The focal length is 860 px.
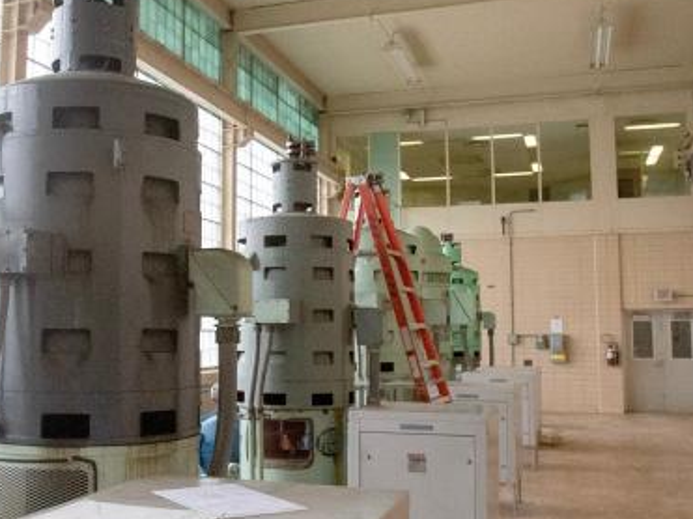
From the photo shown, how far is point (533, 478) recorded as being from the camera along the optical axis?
31.0 feet

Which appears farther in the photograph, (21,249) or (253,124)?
(253,124)

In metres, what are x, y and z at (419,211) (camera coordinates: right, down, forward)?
(1.45, -1.05, 19.03)

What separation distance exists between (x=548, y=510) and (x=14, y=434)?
5.98 m

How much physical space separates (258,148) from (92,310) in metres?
12.1

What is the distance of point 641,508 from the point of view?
791cm

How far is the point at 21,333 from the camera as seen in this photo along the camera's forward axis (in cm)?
263

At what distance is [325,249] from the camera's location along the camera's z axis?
567 cm

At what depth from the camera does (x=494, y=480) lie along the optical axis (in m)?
5.27

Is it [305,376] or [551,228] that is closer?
[305,376]

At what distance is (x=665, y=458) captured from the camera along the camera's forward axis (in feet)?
36.6

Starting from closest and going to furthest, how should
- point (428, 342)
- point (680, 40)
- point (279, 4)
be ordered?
1. point (428, 342)
2. point (279, 4)
3. point (680, 40)

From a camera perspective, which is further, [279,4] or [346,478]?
[279,4]

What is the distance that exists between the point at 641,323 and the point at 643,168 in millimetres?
3069

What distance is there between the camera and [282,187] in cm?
582

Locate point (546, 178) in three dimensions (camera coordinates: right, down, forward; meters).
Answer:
(3.94, -1.68, 18.39)

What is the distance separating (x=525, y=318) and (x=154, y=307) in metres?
15.7

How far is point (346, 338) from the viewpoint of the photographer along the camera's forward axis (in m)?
5.84

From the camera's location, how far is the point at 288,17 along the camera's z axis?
12965 millimetres

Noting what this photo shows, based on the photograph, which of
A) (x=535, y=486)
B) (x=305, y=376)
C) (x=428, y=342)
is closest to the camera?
(x=305, y=376)

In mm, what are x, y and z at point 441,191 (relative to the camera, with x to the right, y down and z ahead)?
(1903, -1472, 18821)

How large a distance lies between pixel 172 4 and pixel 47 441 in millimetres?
9830

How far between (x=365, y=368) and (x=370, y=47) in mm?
9556
